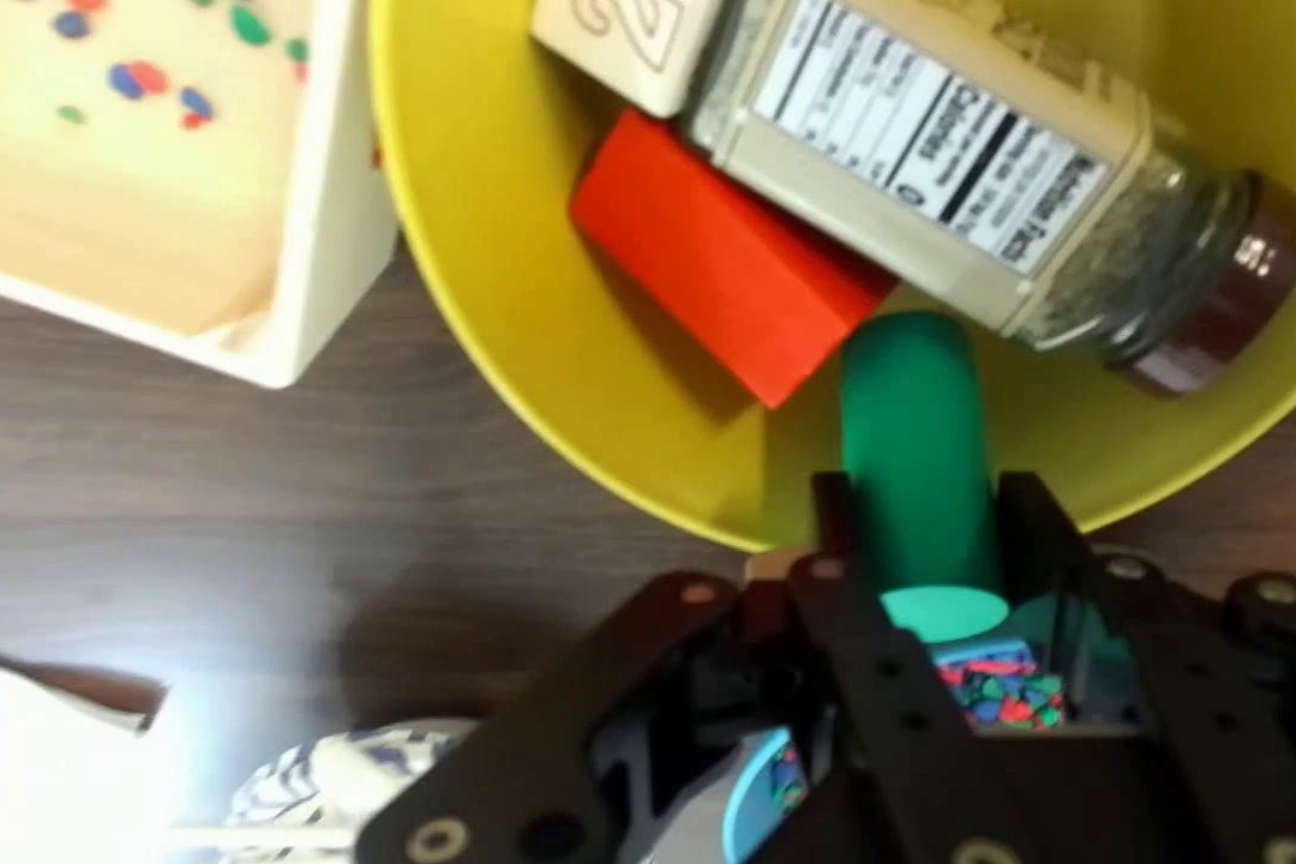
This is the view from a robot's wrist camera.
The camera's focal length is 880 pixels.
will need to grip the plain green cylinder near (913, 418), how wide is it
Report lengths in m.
roughly 0.025 metres
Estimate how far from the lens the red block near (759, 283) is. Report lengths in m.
roughly 0.160 metres
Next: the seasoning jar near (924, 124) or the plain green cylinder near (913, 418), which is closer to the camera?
the seasoning jar
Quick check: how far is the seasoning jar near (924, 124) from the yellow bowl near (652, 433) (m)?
roughly 0.079 metres
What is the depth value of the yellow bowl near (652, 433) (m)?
roughly 0.178 metres
